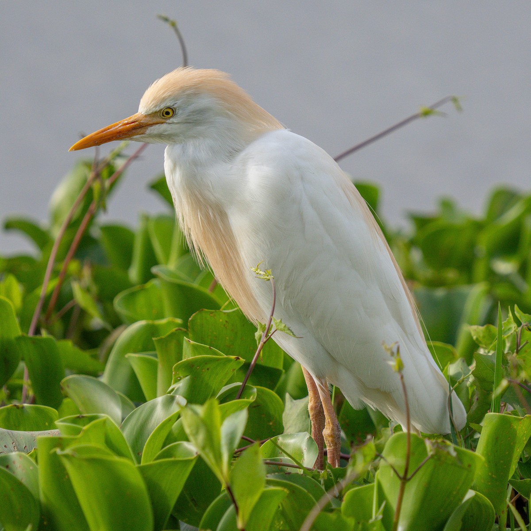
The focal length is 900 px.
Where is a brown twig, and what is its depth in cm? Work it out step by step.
Location: (394, 127)
Edges: (334, 159), (455, 96)
Size in pixels = sqrt((455 - 334)^2 + (159 - 96)^2) = 136 px
Real size ≈ 11.9 cm
Depth = focal length * real size / size in pixels = 900 * 11.9 / 136 = 78.8 cm
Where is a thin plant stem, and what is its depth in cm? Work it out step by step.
Location: (82, 230)
Edges: (44, 319), (143, 144)
Size in pixels = sqrt((143 - 44)^2 + (319 - 144)^2) = 201 px
Real size ≈ 18.9 cm
Depth = focal length * real size / size in pixels = 900 * 18.9 / 201 = 84.6 cm
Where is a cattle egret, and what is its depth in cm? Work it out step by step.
Location: (297, 242)
Edges: (159, 80), (433, 430)
Size in pixels = sqrt((433 - 159)^2 + (430 - 80)^2) = 444 px
Real size ≈ 33.1 cm
Depth = focal length * real size / size in pixels = 900 * 33.1 / 444 = 67.1 cm
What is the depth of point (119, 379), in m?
0.729
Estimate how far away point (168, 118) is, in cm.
66.6
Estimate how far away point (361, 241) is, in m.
0.667
